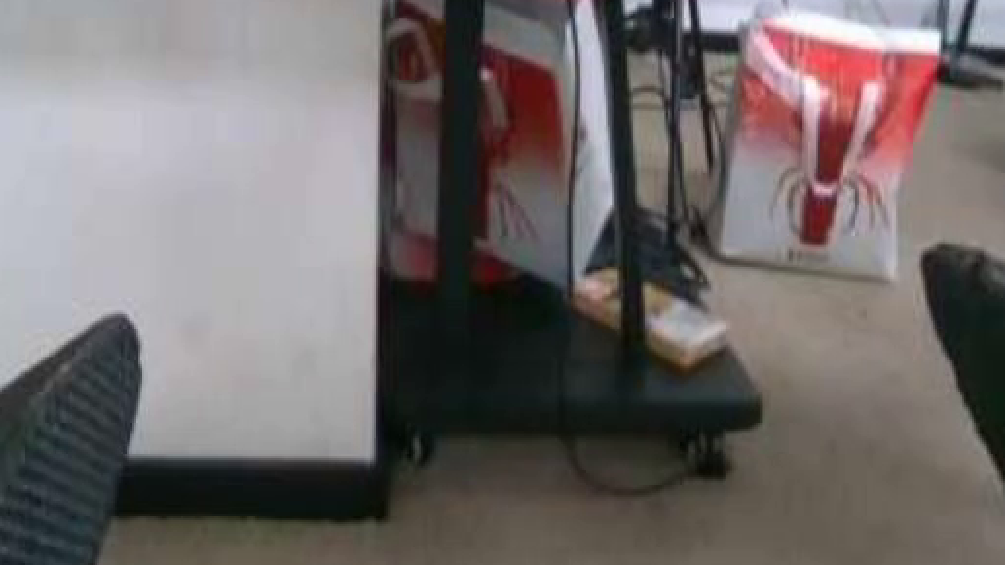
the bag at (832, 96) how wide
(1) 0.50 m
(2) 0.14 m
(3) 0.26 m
3
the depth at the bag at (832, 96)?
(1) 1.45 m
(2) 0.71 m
1
